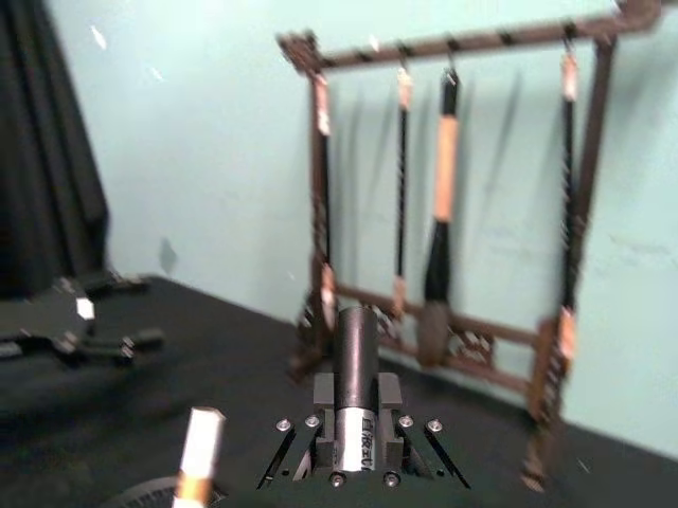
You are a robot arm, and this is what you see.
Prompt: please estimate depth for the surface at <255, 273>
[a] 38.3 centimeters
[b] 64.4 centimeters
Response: [b]

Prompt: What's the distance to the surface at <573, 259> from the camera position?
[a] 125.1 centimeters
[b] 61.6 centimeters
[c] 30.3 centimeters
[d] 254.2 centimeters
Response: [c]

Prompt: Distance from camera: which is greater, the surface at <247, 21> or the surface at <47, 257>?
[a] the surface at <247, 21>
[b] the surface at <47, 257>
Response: [b]

